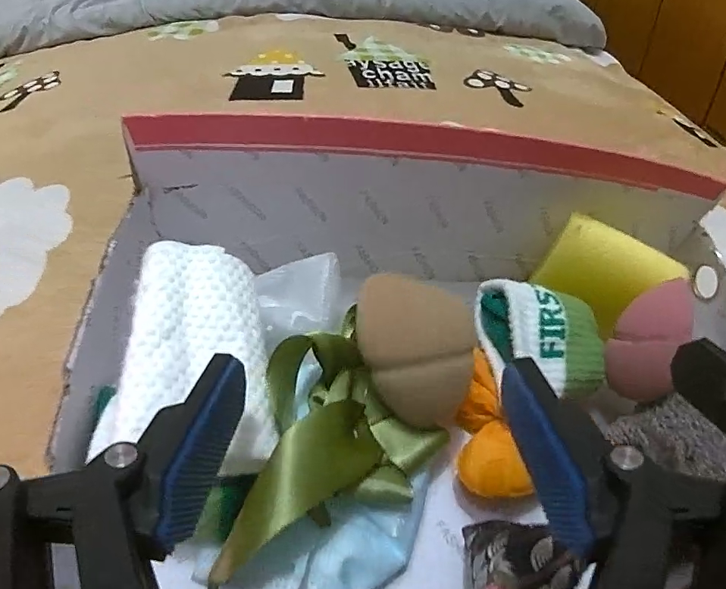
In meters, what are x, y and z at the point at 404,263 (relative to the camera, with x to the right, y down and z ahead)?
(0.020, -0.015, 0.225)

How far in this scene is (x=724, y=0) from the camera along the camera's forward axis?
891 mm

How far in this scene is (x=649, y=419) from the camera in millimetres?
142

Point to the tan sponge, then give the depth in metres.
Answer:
(415, 349), 0.151 metres

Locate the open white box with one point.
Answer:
(314, 209)

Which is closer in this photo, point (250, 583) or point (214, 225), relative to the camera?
point (250, 583)

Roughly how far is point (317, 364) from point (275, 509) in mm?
54

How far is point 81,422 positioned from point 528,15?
0.911m

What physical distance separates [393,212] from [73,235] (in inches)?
7.94

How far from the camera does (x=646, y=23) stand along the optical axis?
124.9 cm

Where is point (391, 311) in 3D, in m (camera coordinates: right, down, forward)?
(0.009, 0.006, 0.152)

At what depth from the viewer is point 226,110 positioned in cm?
40.0

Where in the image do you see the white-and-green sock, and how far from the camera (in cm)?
(549,338), 17.2 cm

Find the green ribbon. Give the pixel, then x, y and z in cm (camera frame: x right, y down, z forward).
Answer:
[329, 436], at (-1.0, 4.3, 13.5)

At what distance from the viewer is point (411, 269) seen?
0.230 meters

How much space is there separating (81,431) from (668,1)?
1.852 m

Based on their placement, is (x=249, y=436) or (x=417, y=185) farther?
(x=417, y=185)

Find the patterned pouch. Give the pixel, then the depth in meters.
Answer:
(514, 572), 0.117 meters

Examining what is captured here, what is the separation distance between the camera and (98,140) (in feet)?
1.103

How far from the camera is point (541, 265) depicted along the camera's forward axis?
0.674ft

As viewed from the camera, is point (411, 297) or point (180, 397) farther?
point (411, 297)

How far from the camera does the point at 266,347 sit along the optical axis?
0.152 metres
